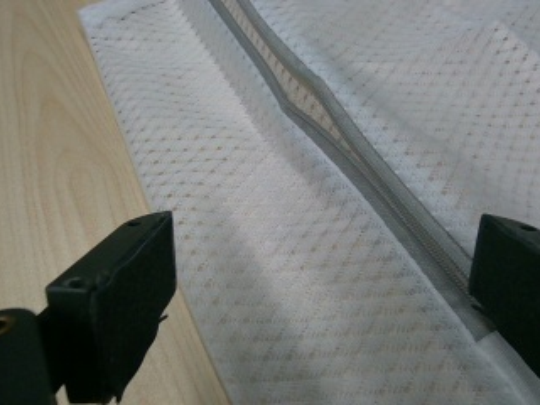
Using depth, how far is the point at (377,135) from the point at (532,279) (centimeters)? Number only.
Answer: 10.0
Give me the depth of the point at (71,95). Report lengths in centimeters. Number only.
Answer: 18.8
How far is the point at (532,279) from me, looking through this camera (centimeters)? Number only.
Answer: 7.1
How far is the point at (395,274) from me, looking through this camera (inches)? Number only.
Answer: 5.1
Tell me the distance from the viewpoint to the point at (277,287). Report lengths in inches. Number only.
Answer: 5.2
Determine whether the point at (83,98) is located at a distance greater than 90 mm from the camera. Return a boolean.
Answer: True
